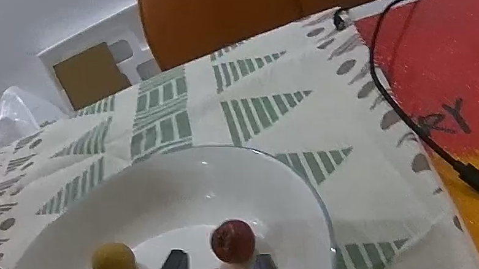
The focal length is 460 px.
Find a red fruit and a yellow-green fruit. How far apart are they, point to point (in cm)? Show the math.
Red fruit: pixel (230, 241), depth ≈ 23.5 cm
Yellow-green fruit: pixel (114, 261), depth ≈ 26.4 cm
Difference across the image ≈ 7.1 cm
Depth difference = 26.4 - 23.5 = 2.9 cm
Total distance = √(difference across the image² + depth difference²) = √(7.1² + 2.9²) = 7.7 cm
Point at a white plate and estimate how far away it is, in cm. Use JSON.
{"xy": [166, 203], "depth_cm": 29.2}
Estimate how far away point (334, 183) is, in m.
0.269
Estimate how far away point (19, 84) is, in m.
1.760
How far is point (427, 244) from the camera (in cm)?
20.5
